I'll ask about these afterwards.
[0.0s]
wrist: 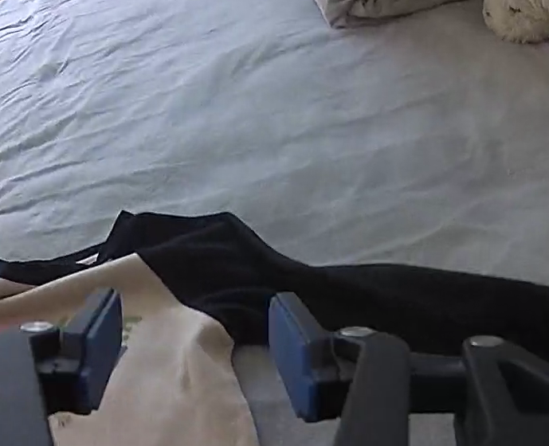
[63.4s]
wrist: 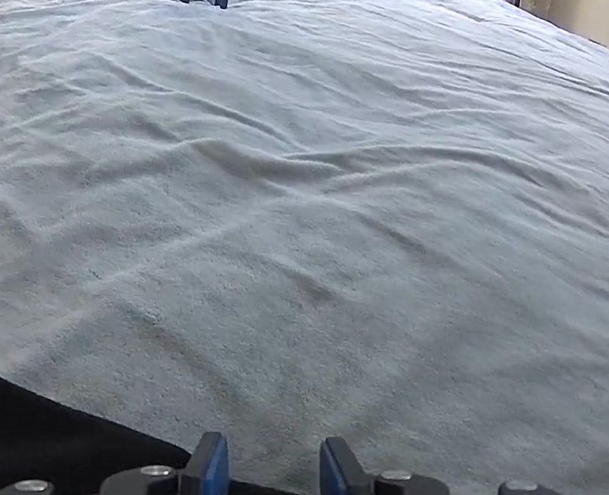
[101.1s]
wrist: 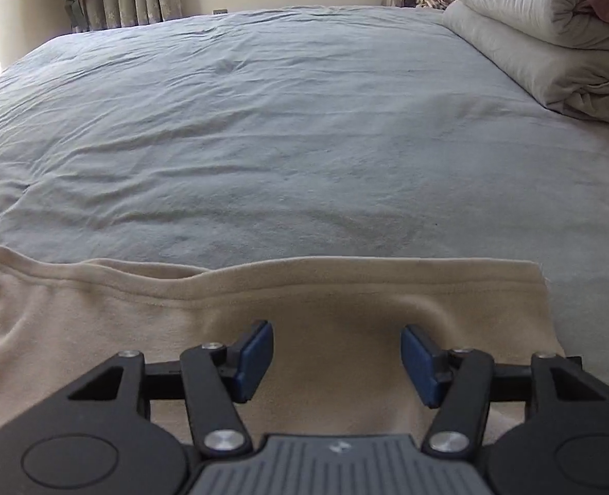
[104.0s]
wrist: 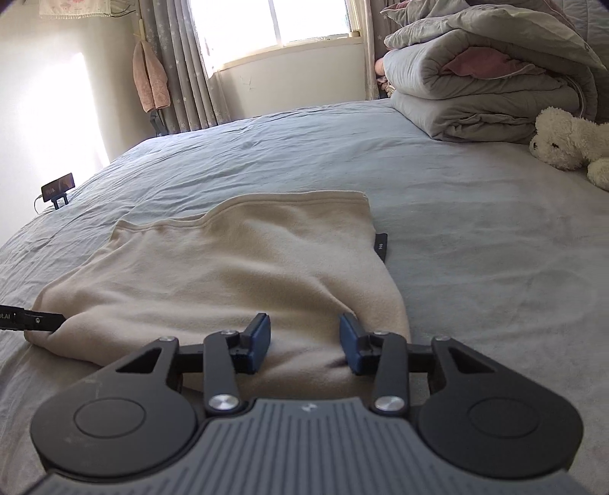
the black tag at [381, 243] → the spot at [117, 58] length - 286 cm.
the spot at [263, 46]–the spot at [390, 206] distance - 249 cm.
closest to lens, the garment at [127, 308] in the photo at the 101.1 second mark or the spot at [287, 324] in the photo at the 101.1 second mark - The spot at [287, 324] in the photo at the 101.1 second mark.
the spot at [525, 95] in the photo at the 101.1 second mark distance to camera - 44 cm.
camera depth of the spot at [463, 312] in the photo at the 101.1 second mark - 17 cm.
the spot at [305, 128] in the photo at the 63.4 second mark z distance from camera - 38 cm.
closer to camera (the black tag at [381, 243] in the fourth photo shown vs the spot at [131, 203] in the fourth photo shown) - The black tag at [381, 243] in the fourth photo shown.
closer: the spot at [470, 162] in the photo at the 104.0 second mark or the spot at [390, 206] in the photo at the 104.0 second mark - The spot at [390, 206] in the photo at the 104.0 second mark.
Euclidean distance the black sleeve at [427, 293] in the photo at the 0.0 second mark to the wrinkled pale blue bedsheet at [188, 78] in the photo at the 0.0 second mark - 50 cm.
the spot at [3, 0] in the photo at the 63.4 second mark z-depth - 60 cm.
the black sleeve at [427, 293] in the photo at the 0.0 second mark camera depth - 37 cm.
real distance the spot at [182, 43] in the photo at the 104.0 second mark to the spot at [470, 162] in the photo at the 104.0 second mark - 257 cm.
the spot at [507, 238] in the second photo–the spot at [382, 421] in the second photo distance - 15 cm.
